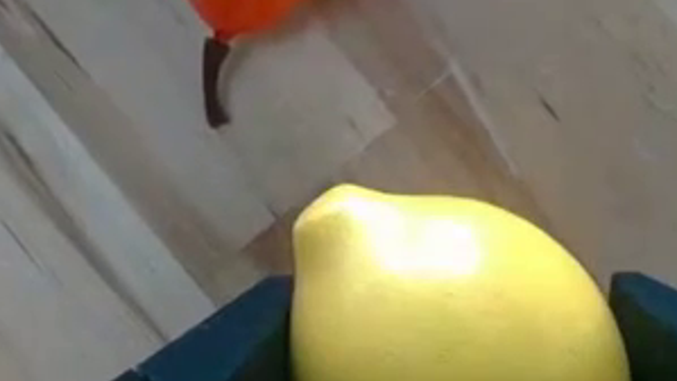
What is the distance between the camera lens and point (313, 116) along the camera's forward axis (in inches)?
4.85

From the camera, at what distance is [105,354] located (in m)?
0.132

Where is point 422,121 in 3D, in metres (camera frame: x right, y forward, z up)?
(0.014, 0.121, 0.012)

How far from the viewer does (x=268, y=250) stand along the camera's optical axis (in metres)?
0.126

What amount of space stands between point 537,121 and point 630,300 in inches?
1.42

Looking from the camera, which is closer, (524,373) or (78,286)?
(524,373)

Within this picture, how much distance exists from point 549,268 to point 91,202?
0.260 feet

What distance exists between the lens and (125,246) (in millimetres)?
130

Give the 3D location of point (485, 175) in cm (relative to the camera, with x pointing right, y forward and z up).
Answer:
(2.5, 12.0, 0.2)

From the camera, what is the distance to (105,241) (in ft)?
0.427

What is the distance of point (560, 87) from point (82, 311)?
0.091m

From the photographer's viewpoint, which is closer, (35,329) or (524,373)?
(524,373)

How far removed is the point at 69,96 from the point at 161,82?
1.7 centimetres

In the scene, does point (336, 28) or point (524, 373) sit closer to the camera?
point (524, 373)

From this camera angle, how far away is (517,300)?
88mm

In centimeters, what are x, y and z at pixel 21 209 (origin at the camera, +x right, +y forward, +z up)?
(-5.5, 13.2, -0.3)

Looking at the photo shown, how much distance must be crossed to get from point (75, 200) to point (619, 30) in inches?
3.78

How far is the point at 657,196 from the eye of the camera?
0.117m

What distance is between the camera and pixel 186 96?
12.6 centimetres

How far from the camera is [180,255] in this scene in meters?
0.129
